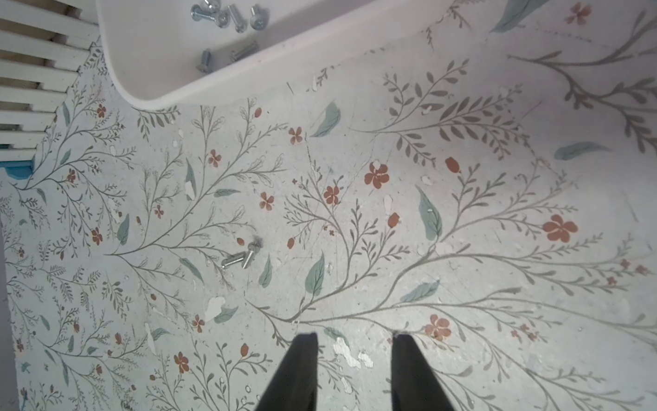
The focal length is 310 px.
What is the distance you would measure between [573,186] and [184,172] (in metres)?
0.295

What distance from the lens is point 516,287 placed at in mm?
174

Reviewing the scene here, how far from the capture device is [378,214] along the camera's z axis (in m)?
0.208

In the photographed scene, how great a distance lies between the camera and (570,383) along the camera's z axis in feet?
0.551

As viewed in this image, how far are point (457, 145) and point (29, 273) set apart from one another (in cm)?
55.8

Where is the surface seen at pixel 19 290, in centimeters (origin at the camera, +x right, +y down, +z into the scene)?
(-42.1, 10.6, 47.4)

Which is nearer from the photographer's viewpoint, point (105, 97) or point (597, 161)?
point (597, 161)

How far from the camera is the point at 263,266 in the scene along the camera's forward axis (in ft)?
0.861

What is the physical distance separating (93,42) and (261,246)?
283 mm

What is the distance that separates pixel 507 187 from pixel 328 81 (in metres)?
0.132

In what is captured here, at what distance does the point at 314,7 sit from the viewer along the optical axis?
0.208m

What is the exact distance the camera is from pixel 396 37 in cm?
16.8

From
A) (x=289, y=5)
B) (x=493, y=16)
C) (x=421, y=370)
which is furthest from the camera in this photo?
(x=289, y=5)

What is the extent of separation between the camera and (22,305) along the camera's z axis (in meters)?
0.474

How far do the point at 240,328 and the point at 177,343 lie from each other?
0.285ft

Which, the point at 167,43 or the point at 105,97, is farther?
the point at 105,97

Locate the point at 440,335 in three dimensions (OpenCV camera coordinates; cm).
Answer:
(7.1, 7.5, 19.9)

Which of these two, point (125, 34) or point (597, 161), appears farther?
point (125, 34)

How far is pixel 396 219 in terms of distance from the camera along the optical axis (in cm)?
20.3

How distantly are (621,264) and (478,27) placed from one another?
0.454 ft

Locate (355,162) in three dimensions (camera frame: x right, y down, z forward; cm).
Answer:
(1.9, -2.8, 21.2)

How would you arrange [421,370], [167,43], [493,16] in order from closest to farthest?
1. [421,370]
2. [493,16]
3. [167,43]

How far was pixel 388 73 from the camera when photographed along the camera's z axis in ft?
0.633
